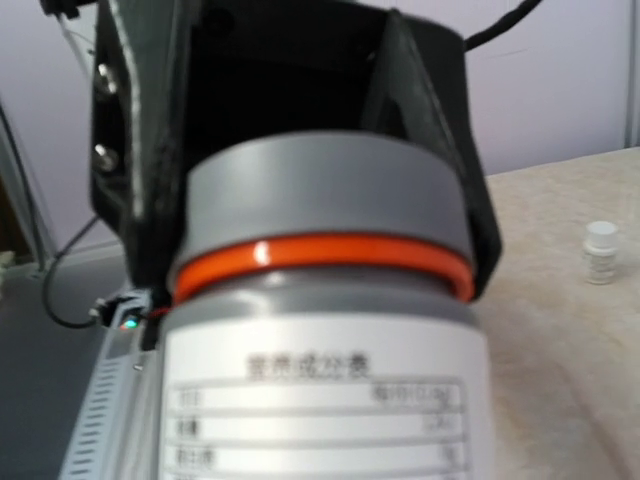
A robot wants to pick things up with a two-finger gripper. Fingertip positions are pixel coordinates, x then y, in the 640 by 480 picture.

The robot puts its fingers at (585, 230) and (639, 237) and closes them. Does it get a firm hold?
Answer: No

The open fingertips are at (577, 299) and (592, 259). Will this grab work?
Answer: No

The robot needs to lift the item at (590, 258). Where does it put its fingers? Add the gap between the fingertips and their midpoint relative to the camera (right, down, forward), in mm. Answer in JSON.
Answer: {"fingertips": [[573, 251], [626, 258]], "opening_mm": 55, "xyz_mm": [293, 15, 484]}

